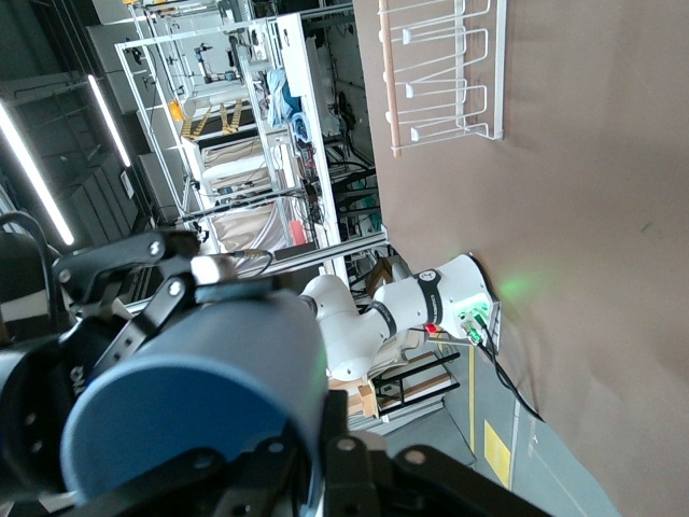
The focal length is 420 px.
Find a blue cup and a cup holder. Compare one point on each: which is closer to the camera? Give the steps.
Blue cup: at (193, 399), depth ~ 17.2 cm
Cup holder: at (441, 74), depth ~ 84.9 cm
Compare the depths: 17.2 < 84.9
Closer to the camera: blue cup
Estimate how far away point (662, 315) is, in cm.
52.1
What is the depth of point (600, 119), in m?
0.530
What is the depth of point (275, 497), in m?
0.090
